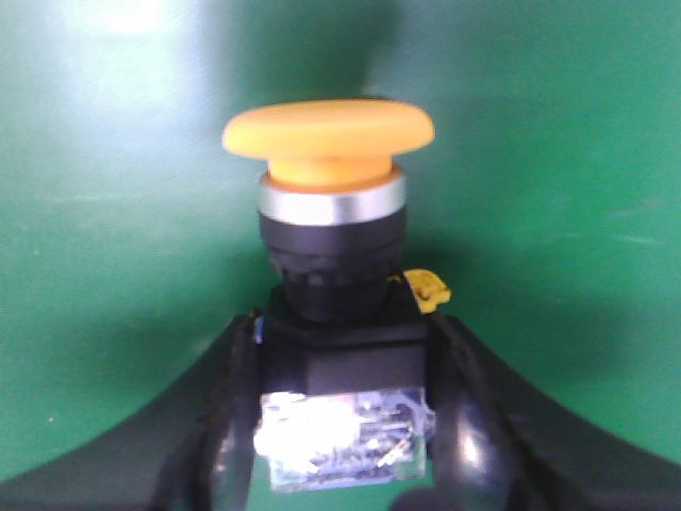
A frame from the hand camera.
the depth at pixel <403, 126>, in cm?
9.9 centimetres
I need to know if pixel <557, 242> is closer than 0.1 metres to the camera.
No
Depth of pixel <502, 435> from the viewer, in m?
0.079 metres
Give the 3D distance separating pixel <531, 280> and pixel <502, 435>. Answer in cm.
7.3 centimetres
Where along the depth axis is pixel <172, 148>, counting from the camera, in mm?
127 millimetres
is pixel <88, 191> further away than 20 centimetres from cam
No
